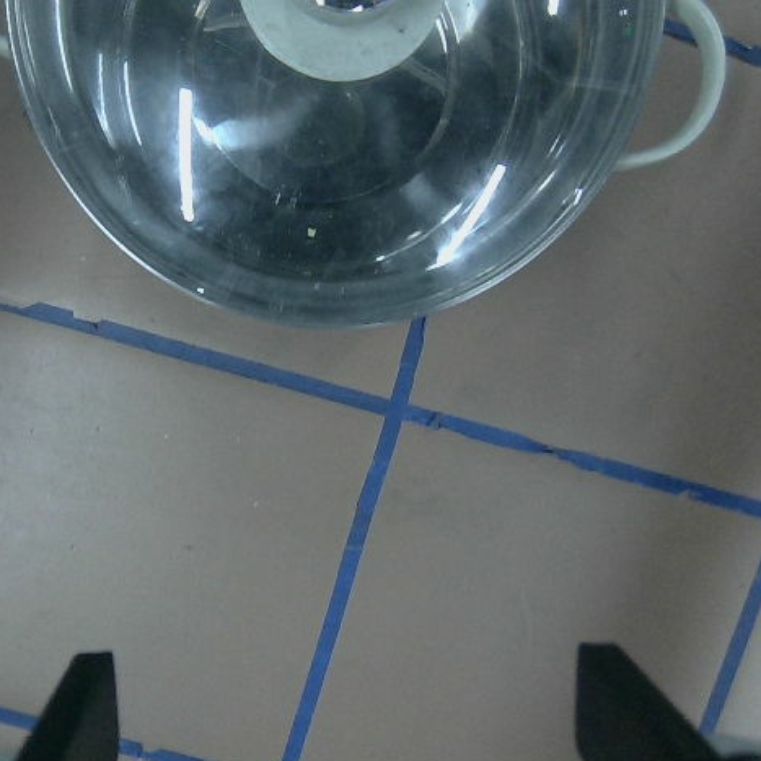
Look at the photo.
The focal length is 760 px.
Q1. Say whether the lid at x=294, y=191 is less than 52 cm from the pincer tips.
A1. Yes

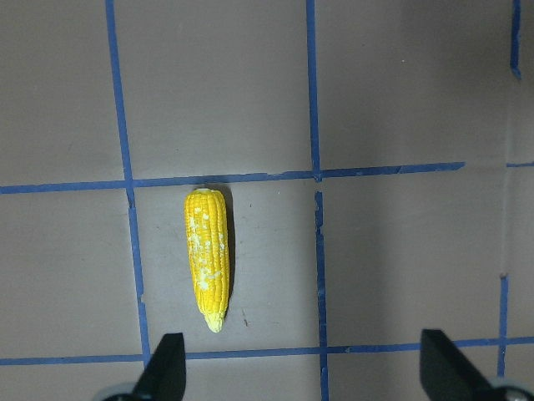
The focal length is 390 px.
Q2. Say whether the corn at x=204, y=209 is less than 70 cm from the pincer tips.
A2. Yes

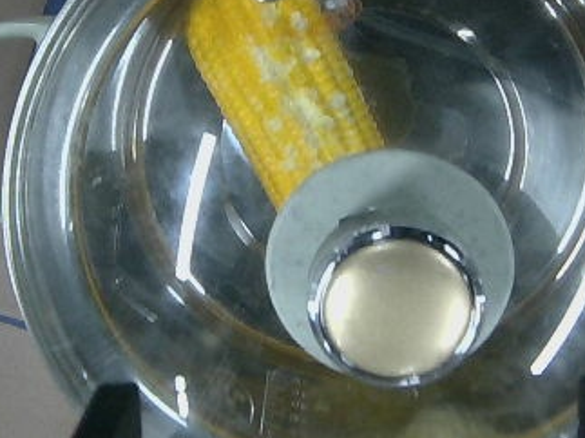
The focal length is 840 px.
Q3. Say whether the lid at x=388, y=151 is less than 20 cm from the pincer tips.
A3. Yes

